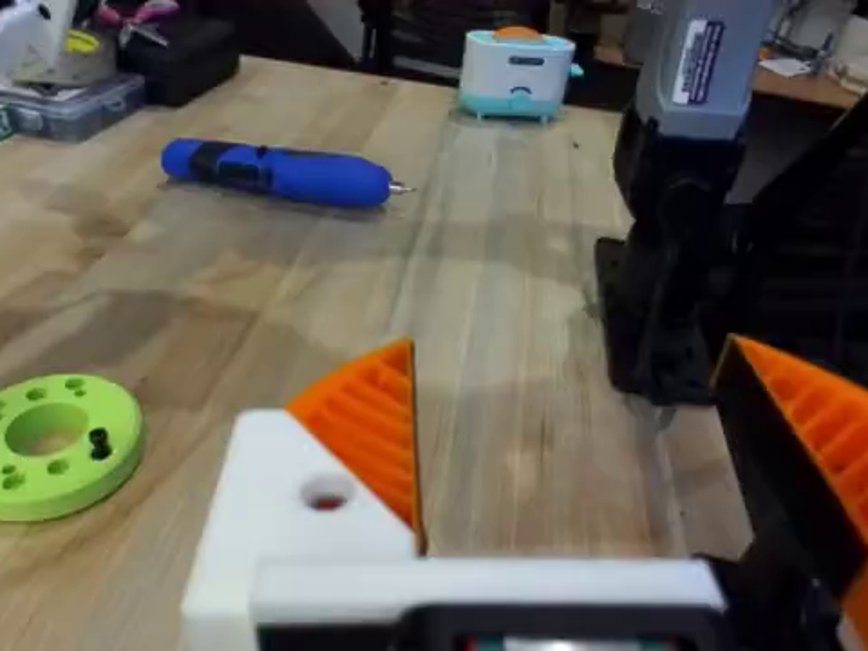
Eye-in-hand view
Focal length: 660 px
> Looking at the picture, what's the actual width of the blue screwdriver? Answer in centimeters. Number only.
4.1
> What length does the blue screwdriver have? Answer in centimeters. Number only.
23.0
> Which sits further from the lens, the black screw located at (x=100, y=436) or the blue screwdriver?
blue screwdriver
